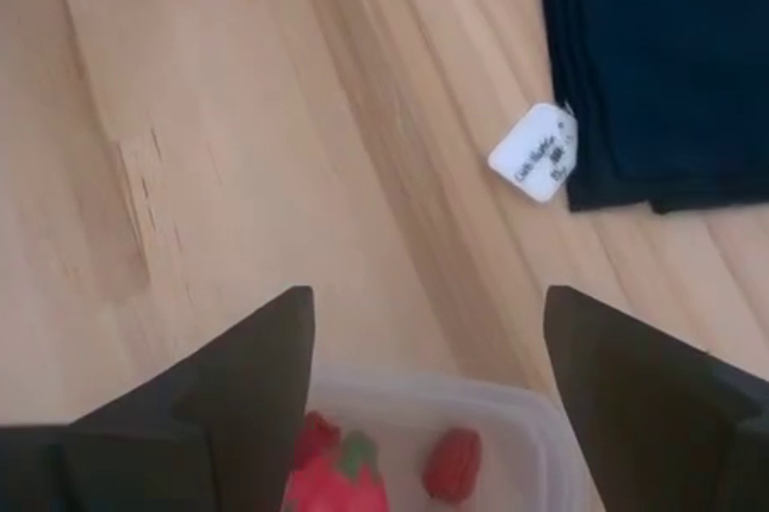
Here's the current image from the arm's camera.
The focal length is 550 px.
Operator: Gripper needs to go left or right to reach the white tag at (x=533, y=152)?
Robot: right
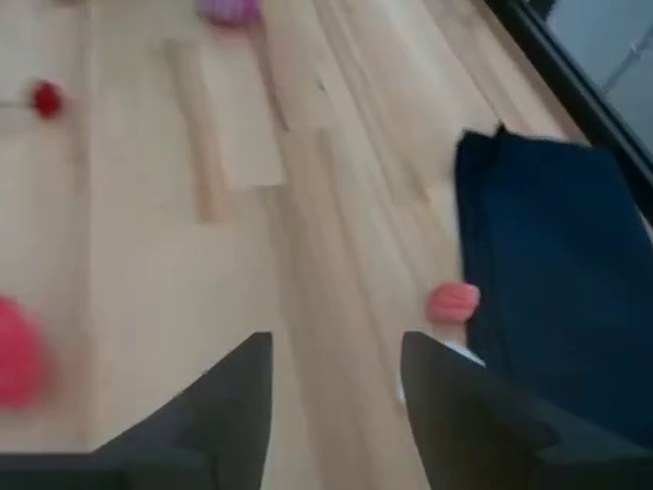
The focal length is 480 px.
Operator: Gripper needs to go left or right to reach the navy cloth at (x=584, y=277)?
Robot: right
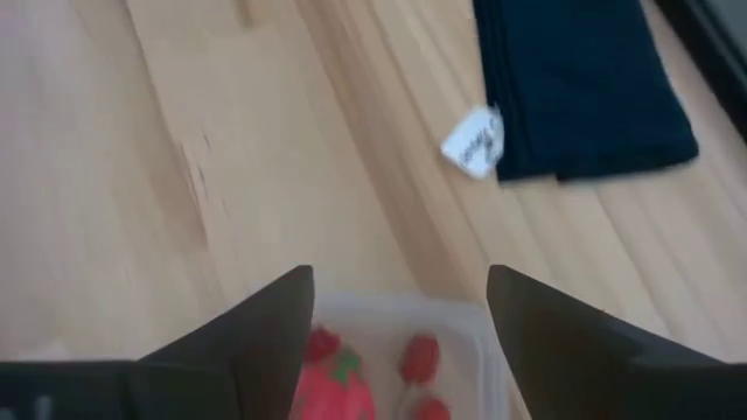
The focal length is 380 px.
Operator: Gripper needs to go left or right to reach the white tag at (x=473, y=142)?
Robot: right
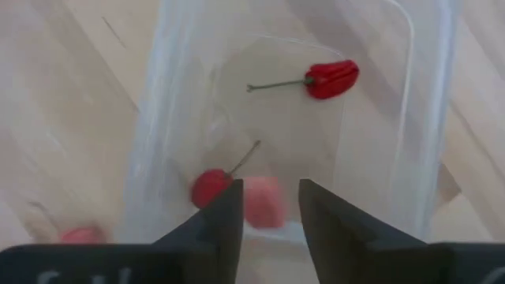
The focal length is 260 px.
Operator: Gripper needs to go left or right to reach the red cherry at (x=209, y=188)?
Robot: left
